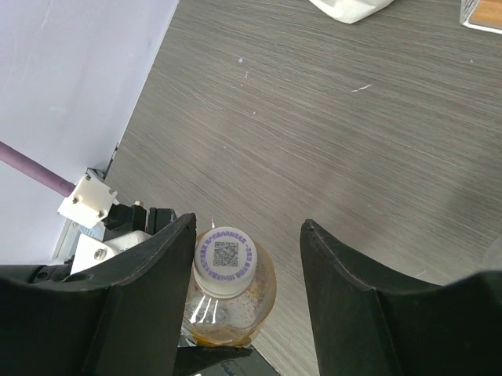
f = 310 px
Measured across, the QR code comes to 1.1 centimetres.
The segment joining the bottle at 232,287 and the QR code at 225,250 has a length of 1.7 centimetres.
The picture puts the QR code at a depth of 14.5 centimetres.
